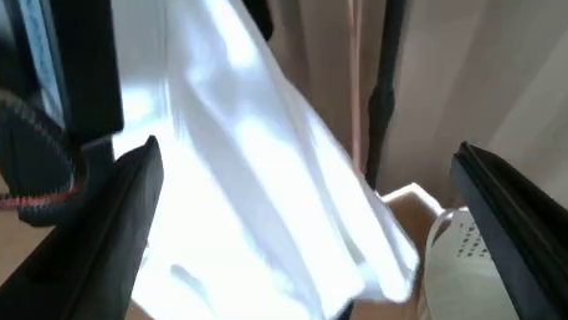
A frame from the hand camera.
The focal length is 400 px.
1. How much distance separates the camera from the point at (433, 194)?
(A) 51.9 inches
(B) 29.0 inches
(A) 51.9 inches
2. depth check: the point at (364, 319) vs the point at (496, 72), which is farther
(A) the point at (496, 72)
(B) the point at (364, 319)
(B) the point at (364, 319)
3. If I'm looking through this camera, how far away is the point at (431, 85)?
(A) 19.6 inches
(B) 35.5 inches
(B) 35.5 inches
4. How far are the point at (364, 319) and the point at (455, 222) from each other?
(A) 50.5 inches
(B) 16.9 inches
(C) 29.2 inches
(B) 16.9 inches
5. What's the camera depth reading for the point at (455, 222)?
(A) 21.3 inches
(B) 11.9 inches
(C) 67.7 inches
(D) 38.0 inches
(D) 38.0 inches
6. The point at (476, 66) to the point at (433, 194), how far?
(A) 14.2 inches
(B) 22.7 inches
(B) 22.7 inches
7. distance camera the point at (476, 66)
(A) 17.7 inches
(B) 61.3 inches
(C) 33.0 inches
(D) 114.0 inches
(C) 33.0 inches
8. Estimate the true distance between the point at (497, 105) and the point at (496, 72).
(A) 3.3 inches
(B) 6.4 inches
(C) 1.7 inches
(A) 3.3 inches
